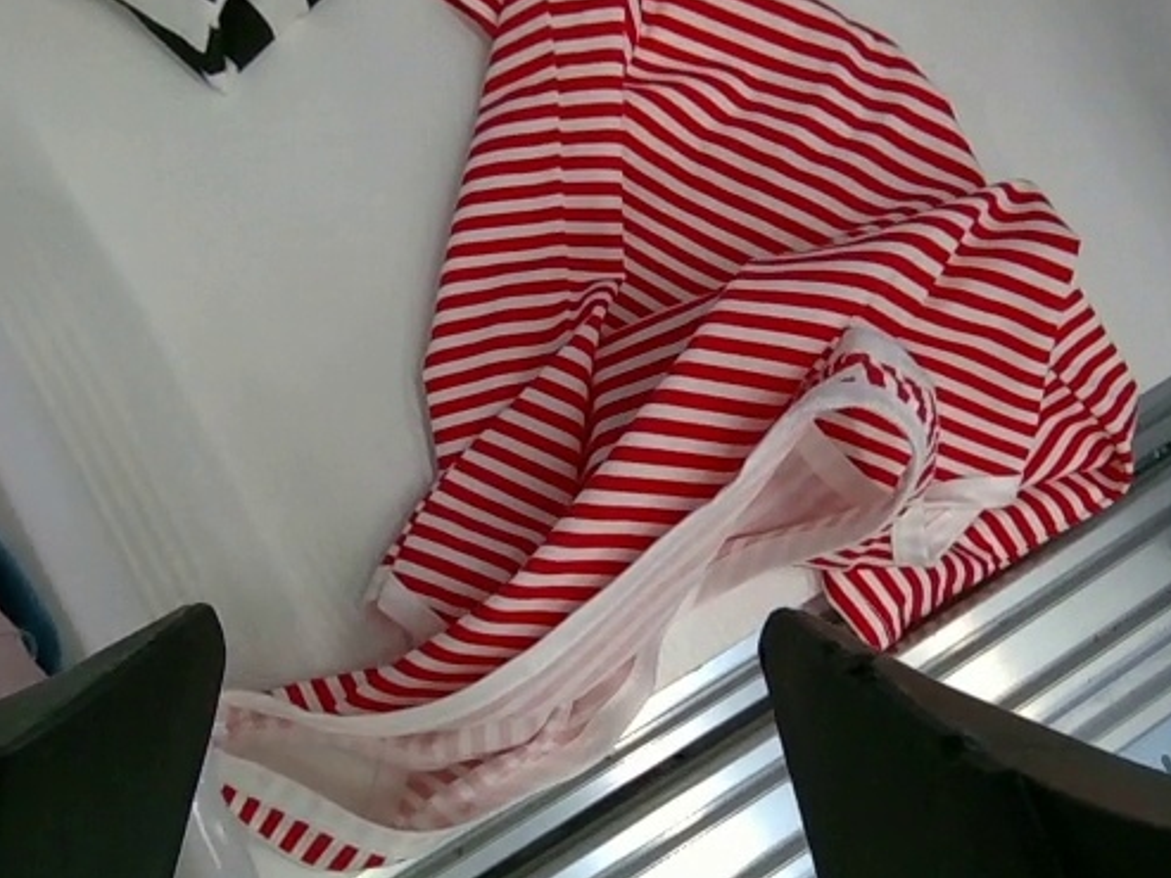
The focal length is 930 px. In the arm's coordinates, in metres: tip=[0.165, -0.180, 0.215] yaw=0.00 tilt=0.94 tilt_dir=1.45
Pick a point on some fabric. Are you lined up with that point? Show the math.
Fabric: at (728, 210)
Going straight down, the gripper lands at: (417, 602)
Offset right in the image ≈ 0.120 m
Offset up in the image ≈ 0.156 m
Image right, in the arm's axes = (cos(yaw), sin(yaw)) = (cos(0.00), sin(0.00)) = (1.000, 0.000)
Image up, in the arm's axes = (-sin(yaw), cos(yaw)) = (0.000, 1.000)
Move = offset right × image right + offset up × image up = 0.120 × (1.000, 0.000) + 0.156 × (0.000, 1.000) = (0.120, 0.156) m
New position = tip + move = (0.165, -0.180) + (0.120, 0.156) = (0.285, -0.024) m
Length of the move = √(0.120² + 0.156²) = 0.197 m
Lined up (within 0.02 m)? 0.197 ≥ 0.02, so no
